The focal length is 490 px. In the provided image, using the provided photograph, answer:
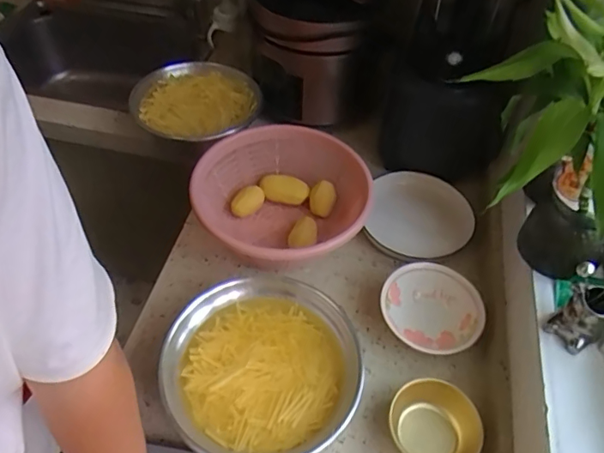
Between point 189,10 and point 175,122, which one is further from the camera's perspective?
point 189,10

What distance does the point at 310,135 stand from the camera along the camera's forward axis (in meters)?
0.86

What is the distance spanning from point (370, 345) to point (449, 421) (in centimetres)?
15.1

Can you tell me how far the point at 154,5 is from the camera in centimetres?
123.1

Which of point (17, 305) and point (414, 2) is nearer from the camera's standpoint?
point (17, 305)

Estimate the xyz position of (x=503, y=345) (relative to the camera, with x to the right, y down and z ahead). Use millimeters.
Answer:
(288, 170, 709)

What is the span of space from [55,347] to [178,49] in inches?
41.27

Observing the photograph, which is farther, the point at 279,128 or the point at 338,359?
the point at 279,128

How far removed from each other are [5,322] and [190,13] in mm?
1063

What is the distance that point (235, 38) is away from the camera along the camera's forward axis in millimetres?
1026

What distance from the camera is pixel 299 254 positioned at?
706 millimetres

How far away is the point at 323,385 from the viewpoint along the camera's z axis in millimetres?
644

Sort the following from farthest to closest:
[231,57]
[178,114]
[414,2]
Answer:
[231,57] > [178,114] > [414,2]

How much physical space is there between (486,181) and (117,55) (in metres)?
0.96

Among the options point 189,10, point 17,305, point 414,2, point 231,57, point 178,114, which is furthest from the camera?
point 189,10

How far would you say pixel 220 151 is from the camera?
2.793 feet

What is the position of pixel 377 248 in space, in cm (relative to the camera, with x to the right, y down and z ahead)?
(13.0, 3.8, 84.9)

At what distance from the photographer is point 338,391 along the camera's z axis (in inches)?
25.04

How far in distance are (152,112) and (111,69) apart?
45.2 centimetres

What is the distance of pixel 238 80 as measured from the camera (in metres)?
1.01

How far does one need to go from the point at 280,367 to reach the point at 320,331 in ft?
0.25

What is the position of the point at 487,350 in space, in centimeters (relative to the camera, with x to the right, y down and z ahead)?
(27.0, 18.0, 72.0)

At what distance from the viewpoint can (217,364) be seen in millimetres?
656
